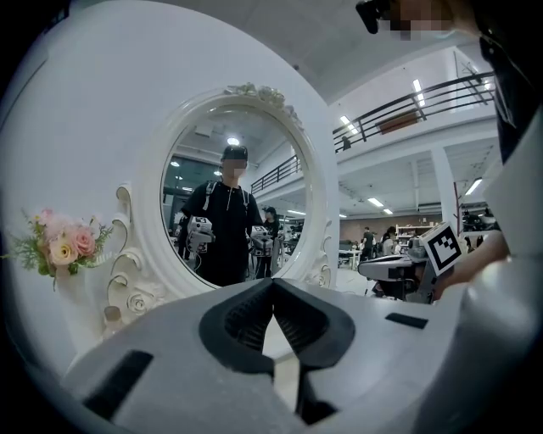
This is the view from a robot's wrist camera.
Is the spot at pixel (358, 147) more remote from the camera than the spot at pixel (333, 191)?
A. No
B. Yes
B
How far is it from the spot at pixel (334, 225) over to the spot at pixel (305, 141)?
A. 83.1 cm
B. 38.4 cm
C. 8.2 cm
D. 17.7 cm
B
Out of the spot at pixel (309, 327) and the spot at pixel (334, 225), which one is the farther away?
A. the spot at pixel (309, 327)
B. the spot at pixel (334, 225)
B
